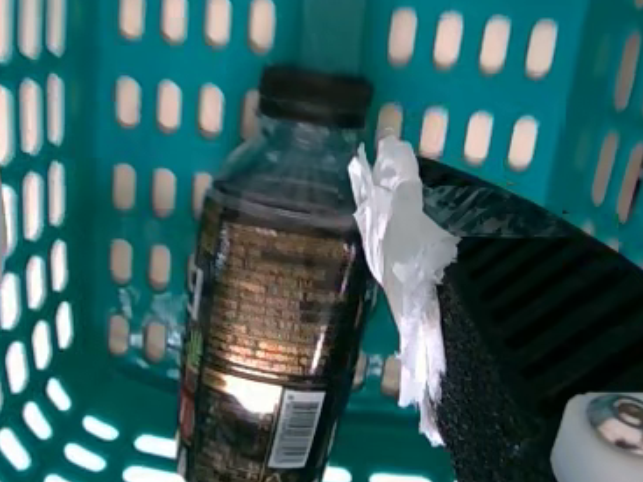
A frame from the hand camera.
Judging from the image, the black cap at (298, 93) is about 4cm long.
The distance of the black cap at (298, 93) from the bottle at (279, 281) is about 6cm.
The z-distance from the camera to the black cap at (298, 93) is 23cm.
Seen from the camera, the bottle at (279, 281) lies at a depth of 23cm.
